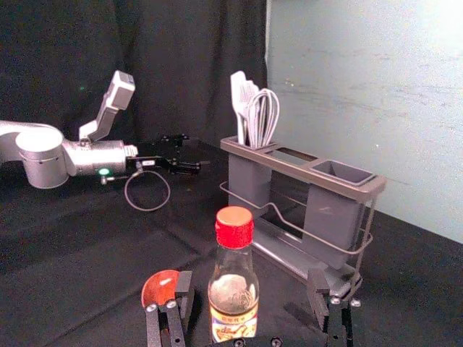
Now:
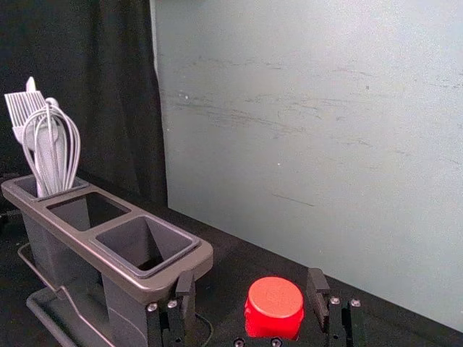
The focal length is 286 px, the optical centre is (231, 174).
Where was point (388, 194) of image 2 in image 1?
out of view
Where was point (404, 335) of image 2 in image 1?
out of view
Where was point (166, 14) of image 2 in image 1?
[279, 12]
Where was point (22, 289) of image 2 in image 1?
[208, 215]
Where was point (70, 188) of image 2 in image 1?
[268, 144]
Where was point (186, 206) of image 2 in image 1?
hidden
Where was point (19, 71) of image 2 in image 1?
[168, 65]
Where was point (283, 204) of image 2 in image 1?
hidden
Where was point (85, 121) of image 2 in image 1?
[207, 105]
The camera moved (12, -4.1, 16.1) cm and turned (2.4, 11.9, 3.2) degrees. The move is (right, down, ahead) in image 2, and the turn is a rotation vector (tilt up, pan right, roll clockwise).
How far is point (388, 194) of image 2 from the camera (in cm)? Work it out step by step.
In image 1: out of view, so can't triangulate
Estimated depth ≈ 61.7 cm
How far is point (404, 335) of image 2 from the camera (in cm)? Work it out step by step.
In image 1: out of view, so can't triangulate
Estimated depth ≈ 32.2 cm
